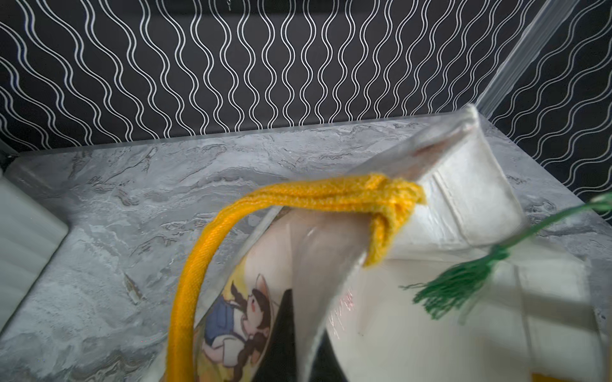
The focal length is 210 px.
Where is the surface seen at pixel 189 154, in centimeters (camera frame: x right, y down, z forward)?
(-23.7, -5.1, 45.3)

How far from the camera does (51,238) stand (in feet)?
1.009

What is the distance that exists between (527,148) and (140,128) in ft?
3.129

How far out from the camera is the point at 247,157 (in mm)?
459

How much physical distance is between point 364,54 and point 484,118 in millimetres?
397

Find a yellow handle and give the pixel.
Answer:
[297, 195]

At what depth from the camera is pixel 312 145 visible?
19.31 inches

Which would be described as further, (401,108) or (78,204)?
(401,108)

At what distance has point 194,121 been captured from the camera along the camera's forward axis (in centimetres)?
49.5

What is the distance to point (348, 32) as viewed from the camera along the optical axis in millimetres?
433

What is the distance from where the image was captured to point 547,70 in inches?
19.56

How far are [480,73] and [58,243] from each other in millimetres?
942

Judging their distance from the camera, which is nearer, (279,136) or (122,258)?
(122,258)

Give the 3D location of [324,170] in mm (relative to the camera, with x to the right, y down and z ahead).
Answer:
(48, -20, 444)

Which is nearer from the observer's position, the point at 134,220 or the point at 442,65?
the point at 134,220

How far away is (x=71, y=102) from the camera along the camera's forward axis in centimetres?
41.6

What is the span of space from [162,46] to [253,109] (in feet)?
0.642

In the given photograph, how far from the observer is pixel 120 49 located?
1.235 ft
